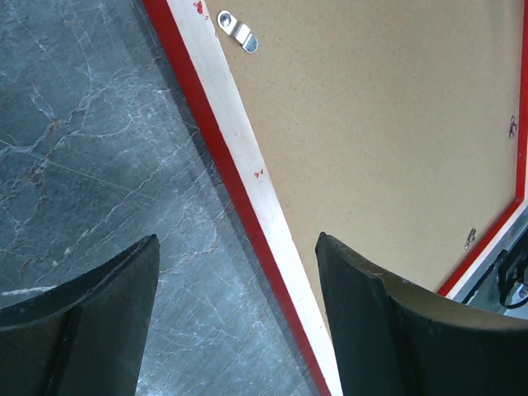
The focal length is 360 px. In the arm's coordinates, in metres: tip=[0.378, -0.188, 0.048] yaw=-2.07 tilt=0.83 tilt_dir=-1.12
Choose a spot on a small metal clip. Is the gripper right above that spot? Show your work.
Small metal clip: pixel (231, 25)
Going straight down, the gripper lands at: (196, 219)
Error right in the image: about 0.013 m
Error up in the image: about 0.090 m
Image right, in the arm's axes = (cos(yaw), sin(yaw)) = (cos(-2.07), sin(-2.07)) = (-0.479, -0.878)
Image up, in the arm's axes = (-sin(yaw), cos(yaw)) = (0.878, -0.479)
Move = error right * image right + error up * image up = 0.013 * (-0.479, -0.878) + 0.090 * (0.878, -0.479) = (0.073, -0.055) m
Goal = tip + move = (0.378, -0.188) + (0.073, -0.055) = (0.451, -0.243) m
Distance to move = sqrt(0.073^2 + (-0.055)^2) = 0.091 m
Lined up (within 0.02 m)? 0.091 >= 0.02, so no
